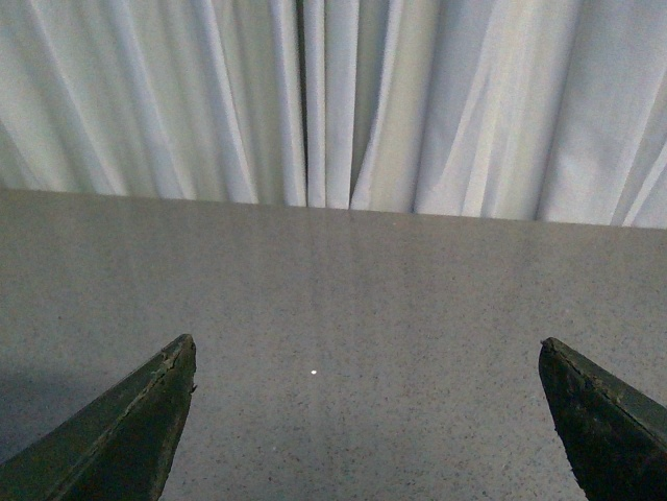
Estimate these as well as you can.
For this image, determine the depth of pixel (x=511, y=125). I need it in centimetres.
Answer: 57.0 cm
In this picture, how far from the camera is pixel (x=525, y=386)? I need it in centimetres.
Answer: 37.0 cm
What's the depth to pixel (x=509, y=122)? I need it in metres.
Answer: 0.567 m
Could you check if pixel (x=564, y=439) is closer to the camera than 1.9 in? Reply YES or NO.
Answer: NO
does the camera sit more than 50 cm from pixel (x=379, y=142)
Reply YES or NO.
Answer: YES
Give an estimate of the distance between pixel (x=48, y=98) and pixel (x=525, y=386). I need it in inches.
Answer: 33.1 in
